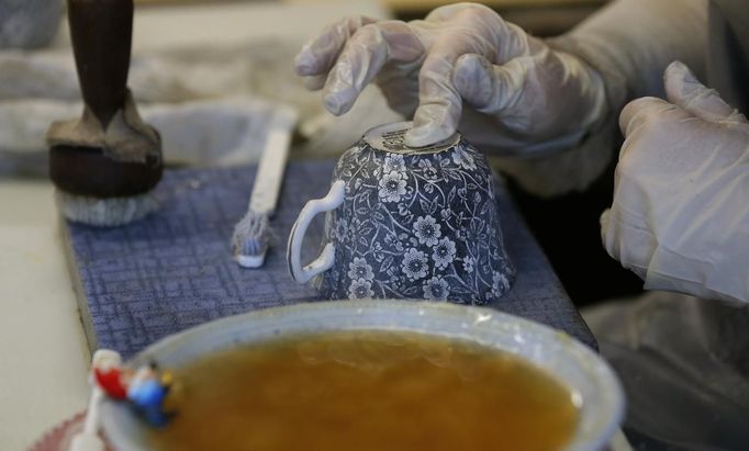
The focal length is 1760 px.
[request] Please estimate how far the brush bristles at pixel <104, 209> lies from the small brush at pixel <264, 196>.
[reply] 3.4 inches
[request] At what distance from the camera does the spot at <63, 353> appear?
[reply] 32.9 inches
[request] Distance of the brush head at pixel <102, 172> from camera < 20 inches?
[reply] nope
